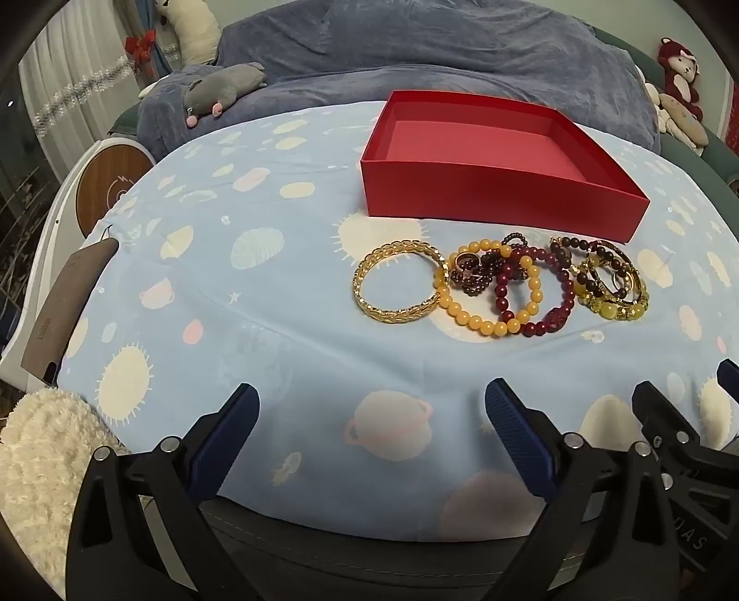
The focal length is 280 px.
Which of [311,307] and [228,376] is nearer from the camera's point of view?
[228,376]

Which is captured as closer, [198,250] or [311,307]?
[311,307]

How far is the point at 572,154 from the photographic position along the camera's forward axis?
0.254 metres

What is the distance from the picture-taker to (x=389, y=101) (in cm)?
27.9

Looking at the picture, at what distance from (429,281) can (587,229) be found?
14.9 cm

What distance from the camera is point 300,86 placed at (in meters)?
0.841

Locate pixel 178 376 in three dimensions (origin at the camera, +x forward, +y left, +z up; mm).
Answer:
(145, 120, -48)

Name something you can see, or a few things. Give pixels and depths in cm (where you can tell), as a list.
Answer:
- empty red box (503,194): 17.5 cm
- gold chain bangle (398,280)
- round wooden-topped stand (111,184)
- yellow bead bracelet (484,319)
- blue blanket (415,51)
- light blue cloth (277,296): 17.5 cm

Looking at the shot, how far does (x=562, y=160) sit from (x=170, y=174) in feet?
1.970

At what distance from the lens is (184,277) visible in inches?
7.81

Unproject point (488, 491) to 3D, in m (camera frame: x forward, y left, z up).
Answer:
(0.096, -0.052, -0.084)

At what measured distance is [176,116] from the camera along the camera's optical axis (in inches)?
30.55

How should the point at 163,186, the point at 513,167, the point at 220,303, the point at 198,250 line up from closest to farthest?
the point at 220,303
the point at 198,250
the point at 513,167
the point at 163,186

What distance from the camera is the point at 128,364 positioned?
5.98 inches

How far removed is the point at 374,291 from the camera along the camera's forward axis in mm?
170

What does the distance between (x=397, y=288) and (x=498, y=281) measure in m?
0.061

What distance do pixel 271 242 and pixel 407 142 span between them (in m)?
0.205

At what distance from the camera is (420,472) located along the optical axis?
0.350ft
